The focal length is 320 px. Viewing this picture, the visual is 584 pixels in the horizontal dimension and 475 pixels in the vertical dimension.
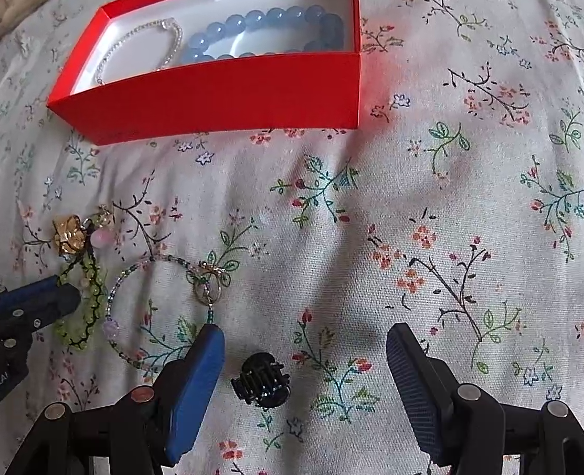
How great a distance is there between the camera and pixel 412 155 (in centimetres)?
14.7

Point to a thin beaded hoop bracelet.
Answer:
(154, 313)

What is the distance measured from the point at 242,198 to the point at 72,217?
0.396ft

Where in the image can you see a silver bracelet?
(148, 38)

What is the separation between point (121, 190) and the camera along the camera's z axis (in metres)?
0.175

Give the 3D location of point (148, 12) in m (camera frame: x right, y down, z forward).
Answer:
(-0.101, -0.154, 0.166)

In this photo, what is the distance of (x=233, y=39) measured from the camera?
0.145m

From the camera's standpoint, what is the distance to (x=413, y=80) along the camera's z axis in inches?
6.27

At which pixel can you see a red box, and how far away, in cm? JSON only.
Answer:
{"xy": [233, 98], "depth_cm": 14.6}

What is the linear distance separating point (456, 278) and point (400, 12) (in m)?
0.181

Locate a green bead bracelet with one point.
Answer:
[89, 309]

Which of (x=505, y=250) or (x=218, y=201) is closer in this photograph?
(x=505, y=250)

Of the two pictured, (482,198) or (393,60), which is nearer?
(482,198)

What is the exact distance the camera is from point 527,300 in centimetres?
11.9

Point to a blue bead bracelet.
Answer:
(265, 32)

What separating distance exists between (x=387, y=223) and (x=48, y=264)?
21.2cm

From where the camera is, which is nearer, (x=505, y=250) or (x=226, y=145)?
(x=505, y=250)

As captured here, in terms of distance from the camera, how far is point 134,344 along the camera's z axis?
0.483 feet

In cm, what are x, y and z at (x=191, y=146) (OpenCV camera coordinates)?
(-5.8, -5.2, 17.4)

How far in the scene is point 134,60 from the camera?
0.528ft

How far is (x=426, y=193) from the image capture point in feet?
0.460

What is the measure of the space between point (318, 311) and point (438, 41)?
18.0 cm
